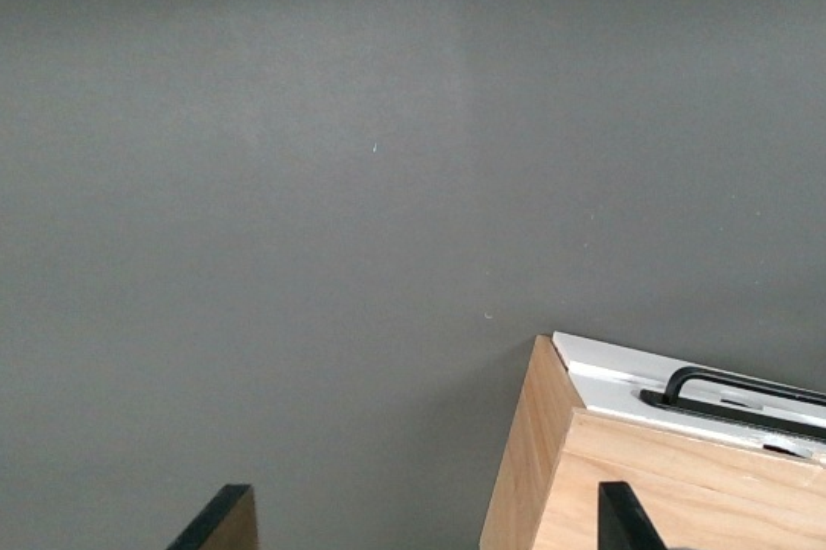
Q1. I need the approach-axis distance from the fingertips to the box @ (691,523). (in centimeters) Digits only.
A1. 26.5

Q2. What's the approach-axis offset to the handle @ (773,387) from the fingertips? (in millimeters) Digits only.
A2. 310

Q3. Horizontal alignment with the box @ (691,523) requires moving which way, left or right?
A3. right

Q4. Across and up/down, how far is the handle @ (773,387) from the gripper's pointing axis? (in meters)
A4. right 0.258 and down 0.037

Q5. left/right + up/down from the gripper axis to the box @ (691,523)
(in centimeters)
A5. right 17.8 and down 12.9

